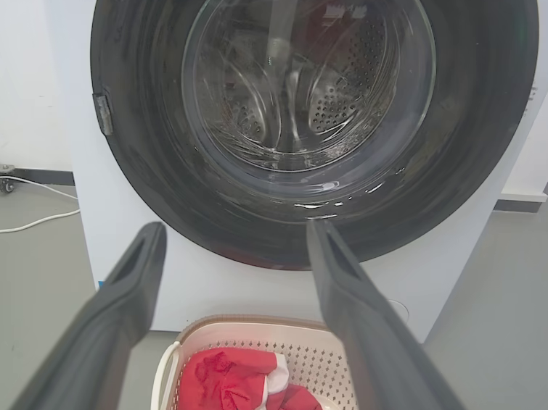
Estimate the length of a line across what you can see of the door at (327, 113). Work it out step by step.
True size ≈ 48.8 cm
Endpoints: (96, 113), (520, 113)
Apparent size = 520 − 96 = 424 px
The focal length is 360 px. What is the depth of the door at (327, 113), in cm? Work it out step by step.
Depth = focal length × true size ÷ apparent size = 360 × 48.8 ÷ 424 = 41.4 cm
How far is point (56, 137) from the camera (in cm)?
110.6
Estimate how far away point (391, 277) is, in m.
0.59
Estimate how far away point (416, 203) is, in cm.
46.6
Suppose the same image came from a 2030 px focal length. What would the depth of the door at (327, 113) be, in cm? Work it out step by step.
Depth = focal length × true size ÷ apparent size = 2030 × 48.8 ÷ 424 = 233.6 cm
